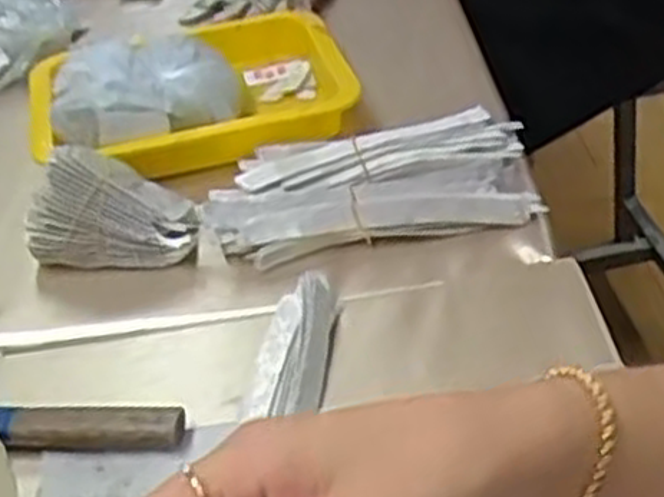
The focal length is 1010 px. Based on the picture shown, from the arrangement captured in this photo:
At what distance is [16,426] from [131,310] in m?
0.133

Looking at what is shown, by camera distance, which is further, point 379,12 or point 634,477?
point 379,12

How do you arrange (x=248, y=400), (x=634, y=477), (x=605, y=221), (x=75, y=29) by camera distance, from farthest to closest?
(x=605, y=221) > (x=75, y=29) > (x=248, y=400) > (x=634, y=477)

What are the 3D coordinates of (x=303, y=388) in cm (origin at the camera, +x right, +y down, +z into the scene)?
(-1.6, 7.8, 56.5)

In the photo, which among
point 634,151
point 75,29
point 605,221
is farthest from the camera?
point 605,221

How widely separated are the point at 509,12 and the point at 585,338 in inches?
24.37

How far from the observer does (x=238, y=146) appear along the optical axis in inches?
30.97

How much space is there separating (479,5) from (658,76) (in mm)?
318

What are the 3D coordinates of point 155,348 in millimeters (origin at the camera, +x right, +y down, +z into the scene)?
(-110, 63, 642)

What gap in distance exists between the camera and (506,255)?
66.9 cm

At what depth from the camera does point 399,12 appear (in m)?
1.032

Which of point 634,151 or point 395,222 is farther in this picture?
point 634,151

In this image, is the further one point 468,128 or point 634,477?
point 468,128

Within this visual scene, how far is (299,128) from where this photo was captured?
30.53 inches

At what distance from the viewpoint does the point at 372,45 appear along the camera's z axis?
3.254 feet

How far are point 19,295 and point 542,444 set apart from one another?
1.566 feet

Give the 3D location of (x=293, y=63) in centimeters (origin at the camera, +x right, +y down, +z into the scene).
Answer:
(-3.4, -16.6, 91.9)

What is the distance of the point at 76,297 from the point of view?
0.700m

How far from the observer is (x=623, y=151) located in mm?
1682

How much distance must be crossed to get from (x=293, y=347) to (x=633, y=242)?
3.969 feet

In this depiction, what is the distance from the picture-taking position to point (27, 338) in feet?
2.194

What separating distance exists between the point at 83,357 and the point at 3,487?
0.168m

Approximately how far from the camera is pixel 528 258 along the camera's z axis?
660 millimetres
